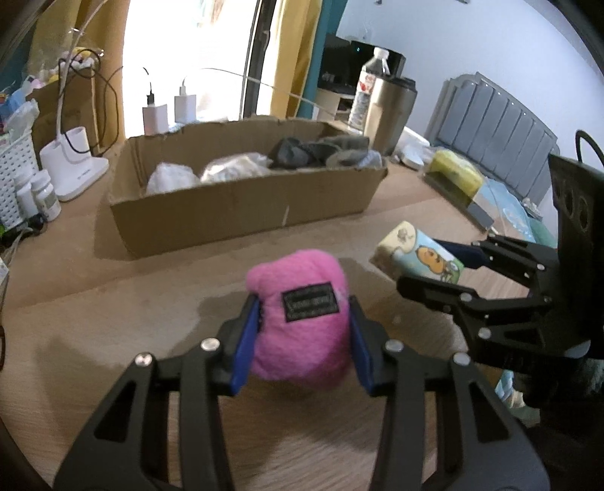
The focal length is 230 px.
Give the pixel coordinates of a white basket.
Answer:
(8, 176)

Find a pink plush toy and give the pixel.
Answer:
[298,317]

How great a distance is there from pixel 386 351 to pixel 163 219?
0.160 m

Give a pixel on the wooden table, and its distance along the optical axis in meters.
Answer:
[113,321], 0.122 meters

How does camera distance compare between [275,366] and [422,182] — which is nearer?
[275,366]

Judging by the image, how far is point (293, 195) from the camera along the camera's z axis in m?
0.191

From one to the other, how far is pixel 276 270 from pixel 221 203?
0.256ft

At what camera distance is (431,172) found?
0.396m

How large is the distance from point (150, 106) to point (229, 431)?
37.4 cm

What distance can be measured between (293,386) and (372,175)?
0.196 metres

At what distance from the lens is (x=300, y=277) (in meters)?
0.110

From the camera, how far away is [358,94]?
436 millimetres

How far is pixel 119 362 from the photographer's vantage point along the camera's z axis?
0.104 m

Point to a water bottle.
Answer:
(368, 91)

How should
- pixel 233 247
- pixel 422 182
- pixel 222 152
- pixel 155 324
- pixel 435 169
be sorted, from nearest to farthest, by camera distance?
pixel 155 324, pixel 233 247, pixel 222 152, pixel 422 182, pixel 435 169

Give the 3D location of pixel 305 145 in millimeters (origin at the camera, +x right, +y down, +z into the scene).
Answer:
(6, -111, 247)

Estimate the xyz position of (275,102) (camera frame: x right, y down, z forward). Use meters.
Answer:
(-0.111, -0.621, 0.875)

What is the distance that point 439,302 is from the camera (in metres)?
0.115

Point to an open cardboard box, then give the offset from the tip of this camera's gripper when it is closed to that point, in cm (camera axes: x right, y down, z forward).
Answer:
[242,204], offset (-4.4, -6.5, 4.2)

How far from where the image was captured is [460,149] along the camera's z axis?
1.617 meters

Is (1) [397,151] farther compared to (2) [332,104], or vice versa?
(2) [332,104]

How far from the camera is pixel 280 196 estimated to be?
18.4 cm
